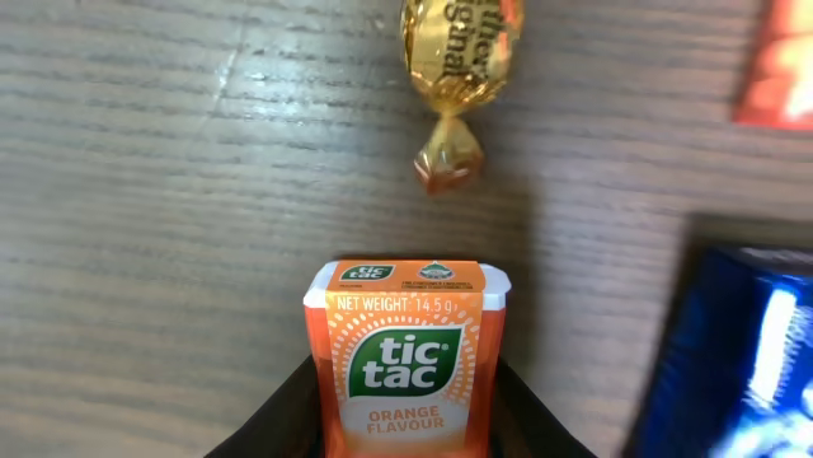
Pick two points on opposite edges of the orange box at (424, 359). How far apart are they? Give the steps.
True size ≈ 3.4 cm
Edge pixels: (315, 359), (497, 359)
Apparent size = 497 - 315 = 182 px
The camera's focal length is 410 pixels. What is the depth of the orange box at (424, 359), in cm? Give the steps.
Distance = focal length × true size / apparent size = 410 × 3.4 / 182 = 7.7 cm
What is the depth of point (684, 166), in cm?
8.9
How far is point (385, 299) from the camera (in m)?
0.073
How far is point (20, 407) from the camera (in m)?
0.110
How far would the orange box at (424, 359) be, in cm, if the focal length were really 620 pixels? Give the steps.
Distance = focal length × true size / apparent size = 620 × 3.4 / 182 = 11.6 cm
